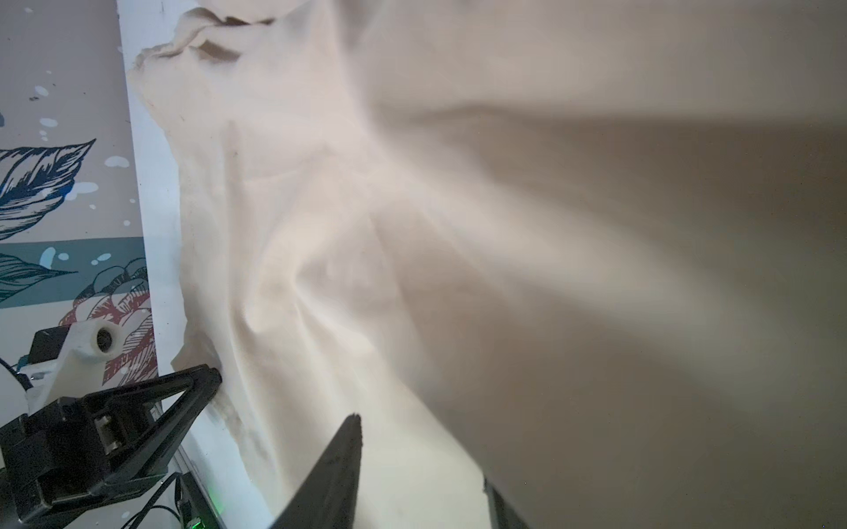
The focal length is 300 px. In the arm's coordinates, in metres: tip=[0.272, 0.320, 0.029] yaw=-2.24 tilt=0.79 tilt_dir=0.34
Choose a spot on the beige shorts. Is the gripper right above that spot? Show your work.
Beige shorts: at (366, 229)
Spot straight below the gripper: (428, 422)
Offset right in the picture ~ -0.028 m
Offset up in the picture ~ 0.060 m
Picture right, in the arm's axes = (cos(yaw), sin(yaw)) = (cos(-2.24), sin(-2.24)) = (-0.620, -0.784)
Picture up, in the arm's axes = (-sin(yaw), cos(yaw)) = (0.784, -0.620)
Move = offset right * picture right + offset up * picture up = -0.028 * (-0.620, -0.784) + 0.060 * (0.784, -0.620) = (0.064, -0.015) m
Target = tip + move = (0.272, 0.320) + (0.064, -0.015) = (0.336, 0.305) m
Distance to move = sqrt(0.064**2 + (-0.015)**2) = 0.066 m
Lined up (within 0.02 m)? 0.066 >= 0.02, so no
